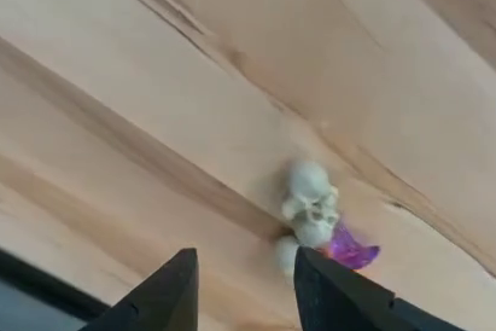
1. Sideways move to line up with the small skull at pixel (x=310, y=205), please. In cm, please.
right by 2.7
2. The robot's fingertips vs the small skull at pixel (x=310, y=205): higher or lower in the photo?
lower
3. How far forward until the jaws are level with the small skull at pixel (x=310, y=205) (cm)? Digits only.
4.8
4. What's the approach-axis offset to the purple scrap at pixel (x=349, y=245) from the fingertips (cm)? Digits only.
5.1
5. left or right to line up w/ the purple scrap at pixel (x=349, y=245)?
right
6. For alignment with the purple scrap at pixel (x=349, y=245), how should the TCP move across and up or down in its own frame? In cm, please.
right by 4.6, down by 2.1
